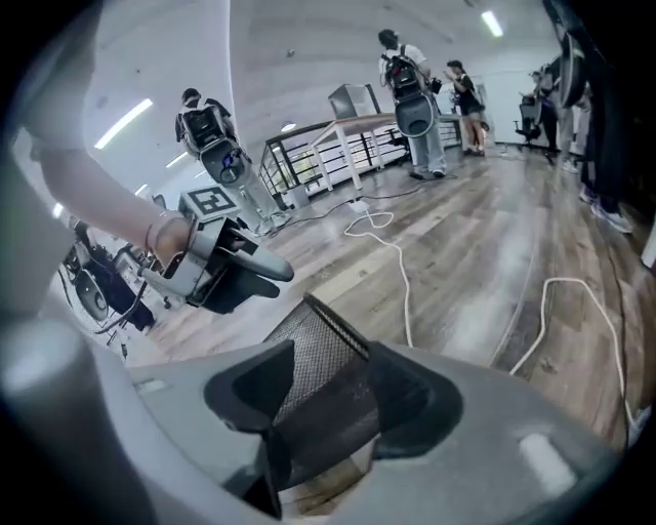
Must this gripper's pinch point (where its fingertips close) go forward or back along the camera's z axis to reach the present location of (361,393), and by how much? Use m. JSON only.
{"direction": "forward", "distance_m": 0.140}

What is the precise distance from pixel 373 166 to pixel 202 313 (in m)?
3.089

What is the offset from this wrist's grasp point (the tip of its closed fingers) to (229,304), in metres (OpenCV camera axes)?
(-0.139, 0.008, 0.093)

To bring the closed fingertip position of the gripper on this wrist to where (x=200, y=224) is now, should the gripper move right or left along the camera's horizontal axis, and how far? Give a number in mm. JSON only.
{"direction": "left", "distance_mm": 145}

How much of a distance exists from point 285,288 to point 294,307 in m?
0.133

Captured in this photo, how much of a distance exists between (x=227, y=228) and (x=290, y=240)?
0.919m

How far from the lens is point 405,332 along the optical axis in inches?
12.56

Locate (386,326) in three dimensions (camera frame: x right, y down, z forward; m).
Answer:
(0.142, 0.156, 0.349)

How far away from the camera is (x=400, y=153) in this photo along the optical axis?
8.471 ft

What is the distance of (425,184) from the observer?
1093 millimetres

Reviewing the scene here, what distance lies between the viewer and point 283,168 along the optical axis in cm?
199.8

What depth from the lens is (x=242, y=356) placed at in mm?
70

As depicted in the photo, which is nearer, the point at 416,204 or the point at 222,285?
the point at 222,285

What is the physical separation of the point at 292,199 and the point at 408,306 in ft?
6.501

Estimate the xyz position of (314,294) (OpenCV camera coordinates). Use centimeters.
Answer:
(-5.2, 11.4, 53.8)

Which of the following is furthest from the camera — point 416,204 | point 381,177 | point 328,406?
point 381,177

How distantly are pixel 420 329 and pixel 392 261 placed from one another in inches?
10.59

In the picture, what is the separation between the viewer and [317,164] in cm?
218.7

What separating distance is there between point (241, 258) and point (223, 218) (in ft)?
0.189

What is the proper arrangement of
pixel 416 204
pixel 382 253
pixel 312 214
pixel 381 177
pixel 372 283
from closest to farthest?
1. pixel 372 283
2. pixel 382 253
3. pixel 416 204
4. pixel 312 214
5. pixel 381 177

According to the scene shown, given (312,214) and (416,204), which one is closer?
(416,204)

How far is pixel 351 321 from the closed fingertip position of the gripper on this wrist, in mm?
319

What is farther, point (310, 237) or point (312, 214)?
point (312, 214)

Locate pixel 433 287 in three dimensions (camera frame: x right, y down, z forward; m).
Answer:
(0.290, 0.069, 0.380)

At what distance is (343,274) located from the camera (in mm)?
571

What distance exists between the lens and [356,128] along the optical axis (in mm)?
1559

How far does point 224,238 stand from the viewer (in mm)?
177
